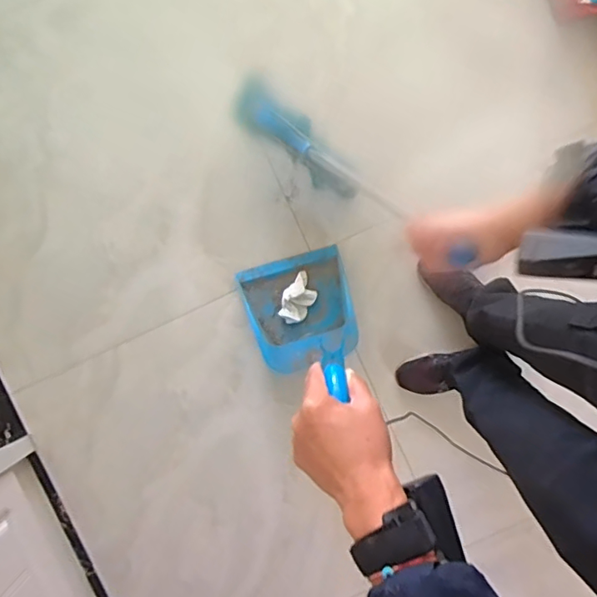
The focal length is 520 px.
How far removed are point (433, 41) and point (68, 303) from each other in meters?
1.02

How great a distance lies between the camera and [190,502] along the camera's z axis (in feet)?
3.97

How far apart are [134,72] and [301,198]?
0.45 m

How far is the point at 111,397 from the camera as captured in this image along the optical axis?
1.20 meters

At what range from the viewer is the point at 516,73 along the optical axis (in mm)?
1202

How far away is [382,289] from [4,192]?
2.821 feet

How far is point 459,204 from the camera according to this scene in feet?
4.05

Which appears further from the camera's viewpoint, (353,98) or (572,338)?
(353,98)

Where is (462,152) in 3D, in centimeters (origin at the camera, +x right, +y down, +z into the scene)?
(38.6, -34.5, 123.1)

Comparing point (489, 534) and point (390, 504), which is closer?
point (390, 504)

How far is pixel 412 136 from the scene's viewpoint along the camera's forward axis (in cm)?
123.0

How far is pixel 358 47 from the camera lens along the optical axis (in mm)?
1191

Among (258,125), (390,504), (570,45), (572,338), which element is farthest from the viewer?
(570,45)

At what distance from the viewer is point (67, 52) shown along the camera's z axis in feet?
3.59

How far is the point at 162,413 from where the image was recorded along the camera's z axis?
3.955ft

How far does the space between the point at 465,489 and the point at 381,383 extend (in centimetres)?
33.2

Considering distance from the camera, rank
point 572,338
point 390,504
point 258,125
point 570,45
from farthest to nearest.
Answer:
point 570,45
point 258,125
point 572,338
point 390,504

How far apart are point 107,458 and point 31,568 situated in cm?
26.1

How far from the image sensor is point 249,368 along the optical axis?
1.21 m

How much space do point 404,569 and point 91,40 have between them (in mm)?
1167

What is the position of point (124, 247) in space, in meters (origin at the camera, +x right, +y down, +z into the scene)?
(-0.395, -0.117, 1.187)

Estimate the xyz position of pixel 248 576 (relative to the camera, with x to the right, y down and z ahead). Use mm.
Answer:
(-117, 647, 1214)

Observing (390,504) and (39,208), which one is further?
(39,208)
